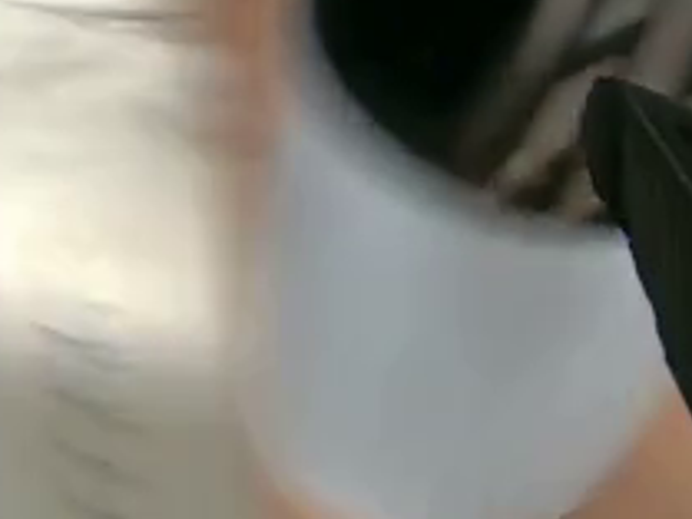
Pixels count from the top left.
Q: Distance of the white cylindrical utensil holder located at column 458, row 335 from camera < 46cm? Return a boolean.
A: true
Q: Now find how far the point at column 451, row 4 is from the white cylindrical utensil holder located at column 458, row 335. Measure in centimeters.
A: around 10.2cm
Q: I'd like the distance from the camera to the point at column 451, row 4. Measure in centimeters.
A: around 33.5cm
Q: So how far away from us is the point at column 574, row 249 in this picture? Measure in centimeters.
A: around 27.2cm
